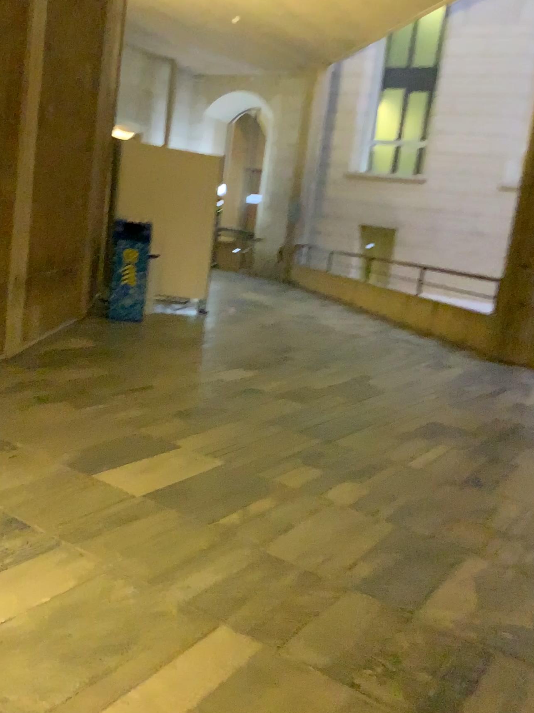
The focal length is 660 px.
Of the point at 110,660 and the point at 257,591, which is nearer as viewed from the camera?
the point at 110,660

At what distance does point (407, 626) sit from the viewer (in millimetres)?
2015

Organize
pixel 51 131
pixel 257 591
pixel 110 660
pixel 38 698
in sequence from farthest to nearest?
pixel 51 131
pixel 257 591
pixel 110 660
pixel 38 698

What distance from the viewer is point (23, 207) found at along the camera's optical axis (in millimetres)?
4319

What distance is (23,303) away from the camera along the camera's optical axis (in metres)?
4.63

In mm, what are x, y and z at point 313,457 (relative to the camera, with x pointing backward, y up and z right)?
(-3465, -524, 243)

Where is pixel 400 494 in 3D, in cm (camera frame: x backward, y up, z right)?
(-308, -64, 62)

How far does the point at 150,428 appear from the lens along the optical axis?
3535 mm

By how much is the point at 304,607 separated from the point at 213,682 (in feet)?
1.49

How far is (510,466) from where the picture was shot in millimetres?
3728

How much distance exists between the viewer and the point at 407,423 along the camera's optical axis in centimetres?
437

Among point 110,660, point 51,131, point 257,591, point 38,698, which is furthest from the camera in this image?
point 51,131

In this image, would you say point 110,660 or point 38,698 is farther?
point 110,660

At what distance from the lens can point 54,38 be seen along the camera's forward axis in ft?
15.0

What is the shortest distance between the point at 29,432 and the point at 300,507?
54.7 inches

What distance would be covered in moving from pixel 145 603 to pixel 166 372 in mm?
2856

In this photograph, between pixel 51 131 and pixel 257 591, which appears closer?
pixel 257 591

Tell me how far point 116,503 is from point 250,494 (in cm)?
59

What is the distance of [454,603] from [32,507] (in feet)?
5.01

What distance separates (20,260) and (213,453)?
2085 millimetres

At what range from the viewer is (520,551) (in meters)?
2.65

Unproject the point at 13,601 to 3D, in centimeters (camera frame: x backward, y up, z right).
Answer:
(-191, -69, -71)

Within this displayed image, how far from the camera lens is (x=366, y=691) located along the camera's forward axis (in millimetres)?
1709
